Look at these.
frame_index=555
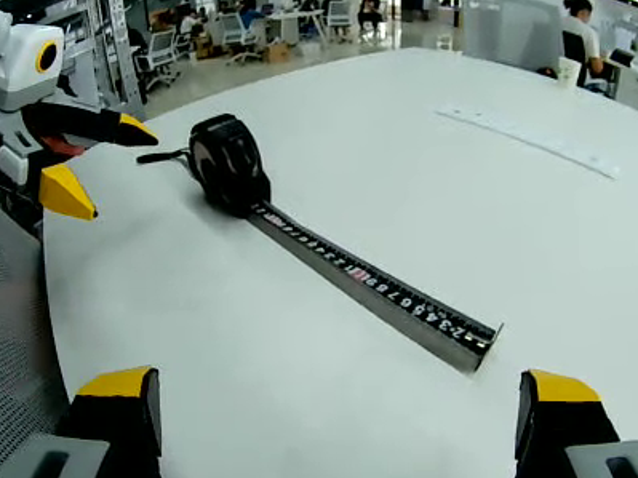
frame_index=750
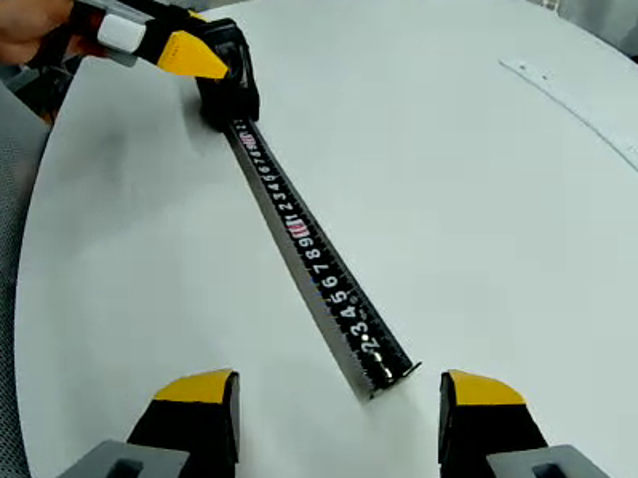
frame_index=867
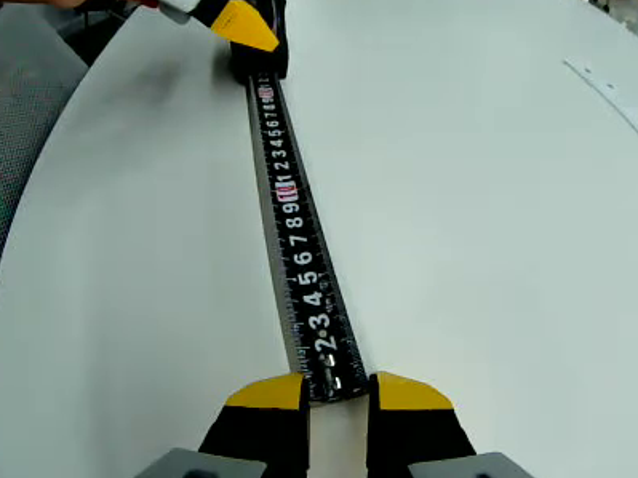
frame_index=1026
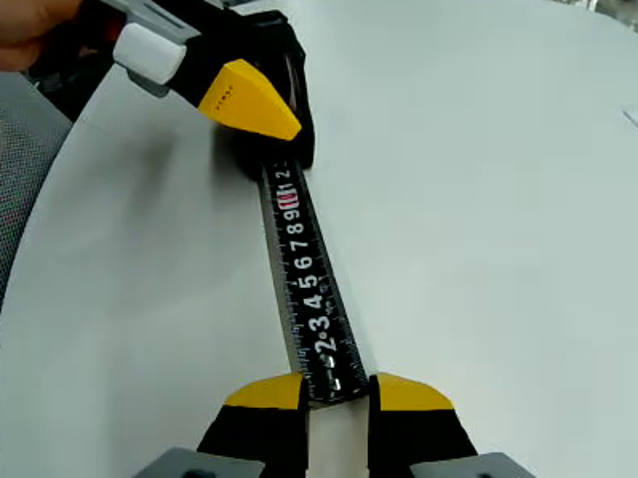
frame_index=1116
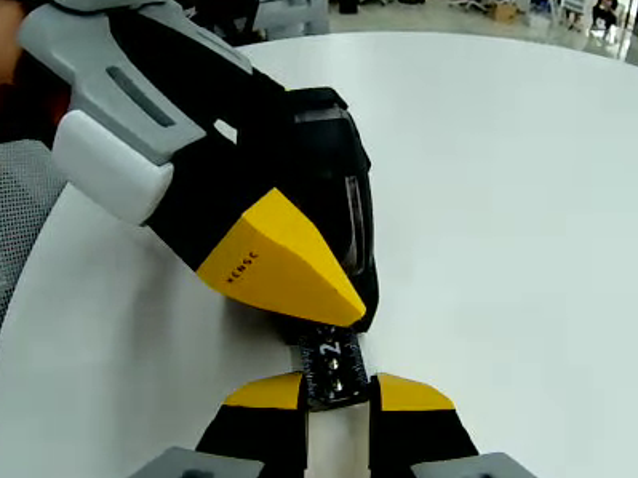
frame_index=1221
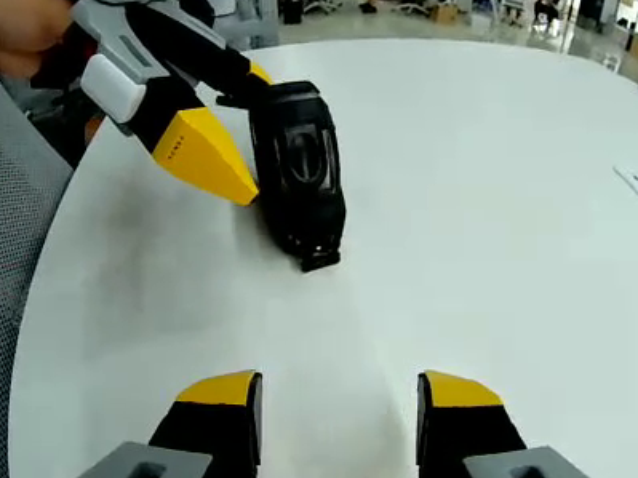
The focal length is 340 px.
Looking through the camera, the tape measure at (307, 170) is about 179 millimeters away.
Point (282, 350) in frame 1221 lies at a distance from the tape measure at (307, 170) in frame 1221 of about 96 millimeters.
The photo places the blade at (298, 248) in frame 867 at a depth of 152 millimeters.
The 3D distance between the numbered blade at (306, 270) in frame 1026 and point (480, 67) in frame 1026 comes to 273 millimeters.
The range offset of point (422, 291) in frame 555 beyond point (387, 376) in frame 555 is 46 millimeters.
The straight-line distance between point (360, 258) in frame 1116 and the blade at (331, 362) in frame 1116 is 41 millimeters.
